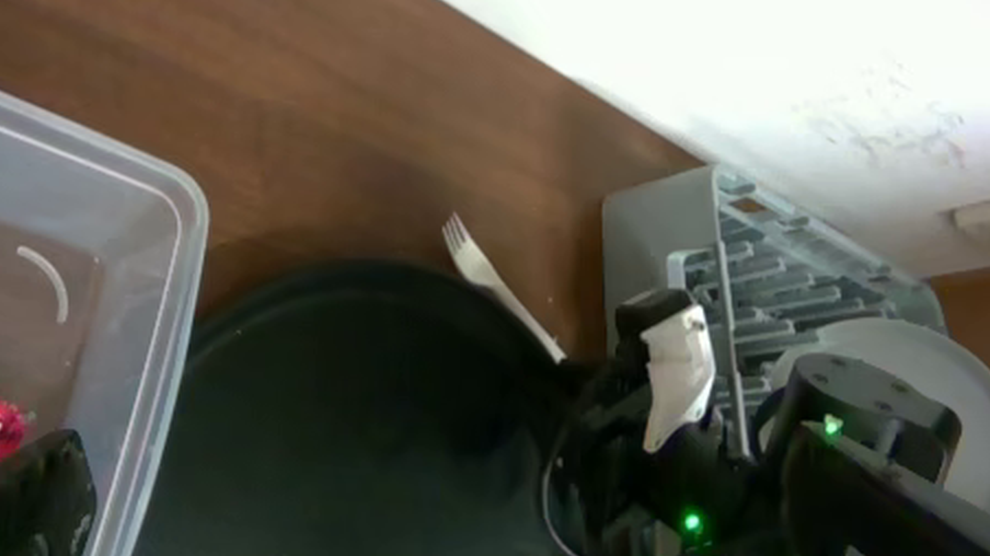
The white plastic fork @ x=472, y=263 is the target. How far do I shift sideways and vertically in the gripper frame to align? 0.021 meters to the right, 0.174 meters down
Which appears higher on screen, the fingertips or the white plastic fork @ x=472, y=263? the white plastic fork @ x=472, y=263
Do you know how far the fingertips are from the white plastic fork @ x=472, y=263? 0.395 meters
